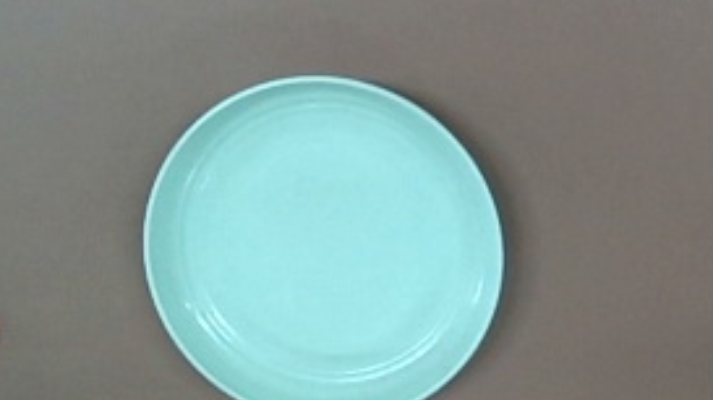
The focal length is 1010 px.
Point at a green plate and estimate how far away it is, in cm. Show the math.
Position in the image: (325, 249)
Opposite edges: (144, 250), (505, 250)
Size in pixels = 505 - 144 = 361 px
True size ≈ 20.0 cm
Distance from the camera = focal length × true size / size in pixels = 1010 × 20.0 / 361 = 56.0 cm
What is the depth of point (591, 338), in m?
0.587
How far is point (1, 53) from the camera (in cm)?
56.1
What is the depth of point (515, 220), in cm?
57.3
